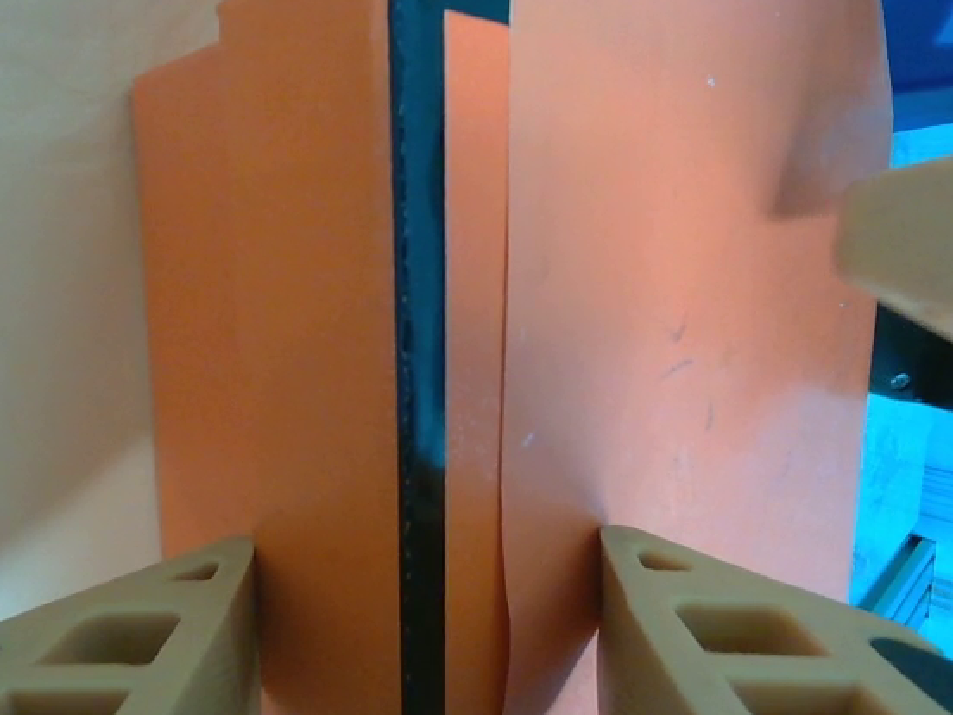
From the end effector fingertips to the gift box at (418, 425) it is 4 centimeters.
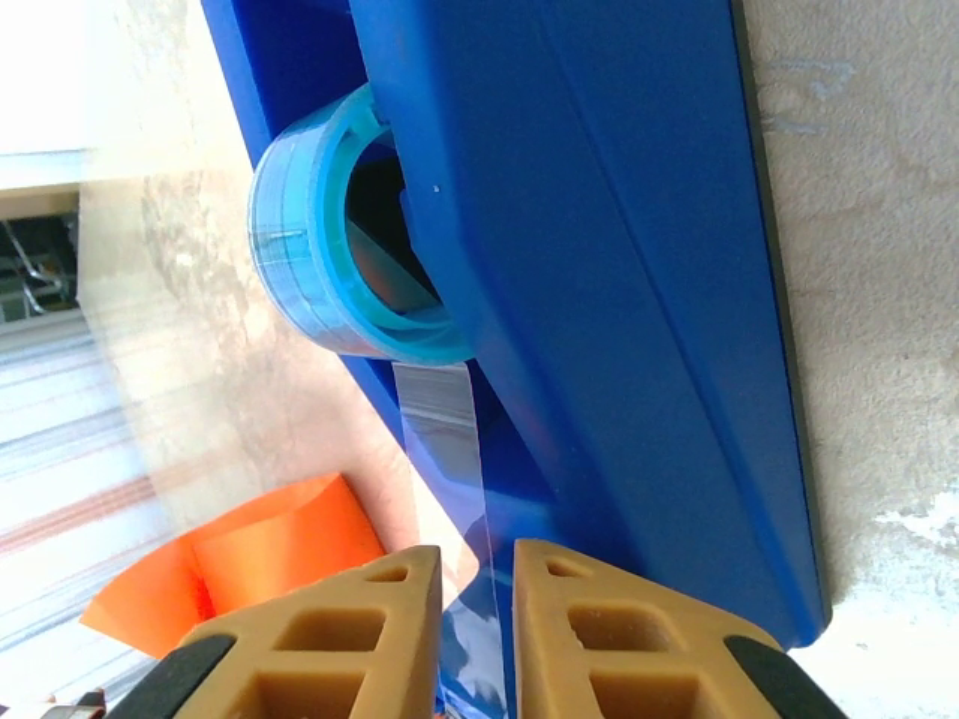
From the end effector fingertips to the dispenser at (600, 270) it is 5 centimeters.
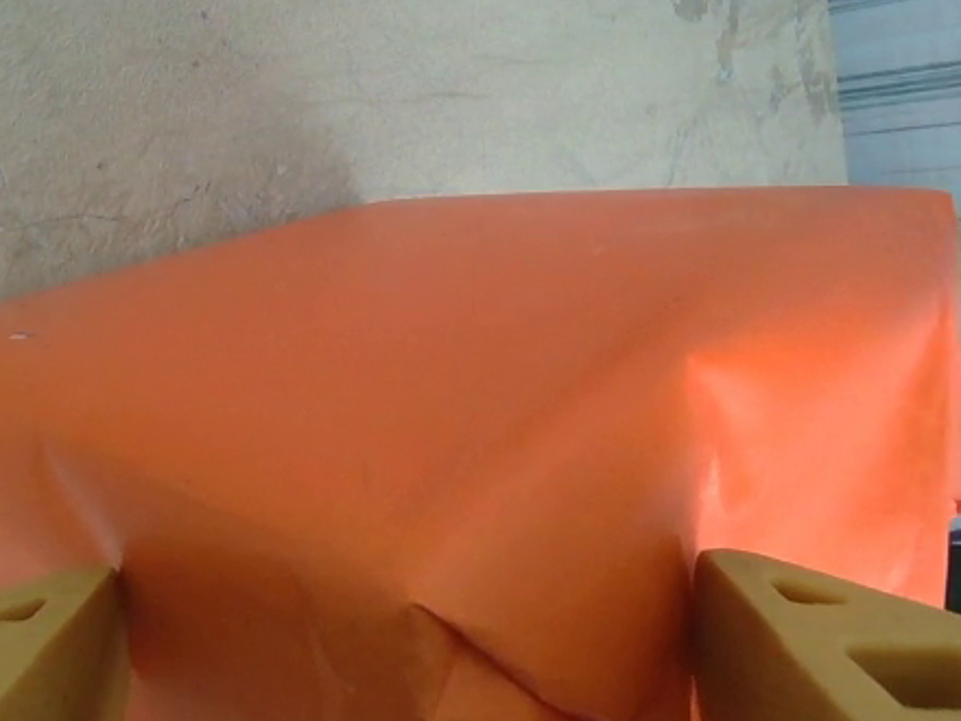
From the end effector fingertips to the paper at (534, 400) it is 3 centimeters.
